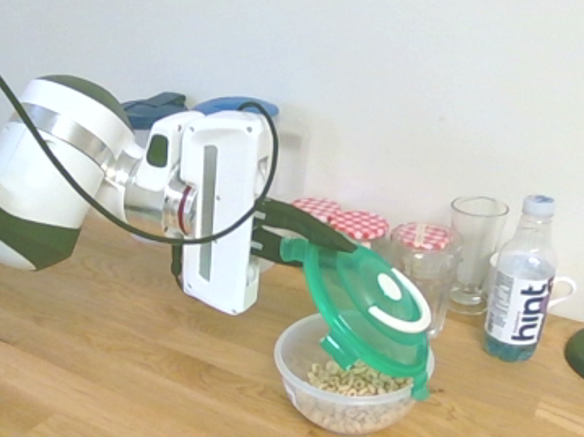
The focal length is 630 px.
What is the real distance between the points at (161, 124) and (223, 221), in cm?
10.5
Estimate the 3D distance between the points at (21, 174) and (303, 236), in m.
0.248
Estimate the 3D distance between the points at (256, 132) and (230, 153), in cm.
3.1
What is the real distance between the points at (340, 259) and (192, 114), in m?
0.199
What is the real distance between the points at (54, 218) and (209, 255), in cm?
15.3
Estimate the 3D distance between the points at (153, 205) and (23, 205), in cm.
12.2
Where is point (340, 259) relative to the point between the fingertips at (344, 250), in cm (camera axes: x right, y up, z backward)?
-0.3, -0.8, 0.2
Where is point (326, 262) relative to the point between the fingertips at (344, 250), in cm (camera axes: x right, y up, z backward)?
-1.6, -1.0, -0.1
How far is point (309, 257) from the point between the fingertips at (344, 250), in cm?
3.2
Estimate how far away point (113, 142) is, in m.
0.583
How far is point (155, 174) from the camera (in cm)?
59.6
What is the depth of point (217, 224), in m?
0.612
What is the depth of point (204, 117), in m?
0.568
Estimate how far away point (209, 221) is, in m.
0.618
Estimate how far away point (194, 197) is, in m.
0.610
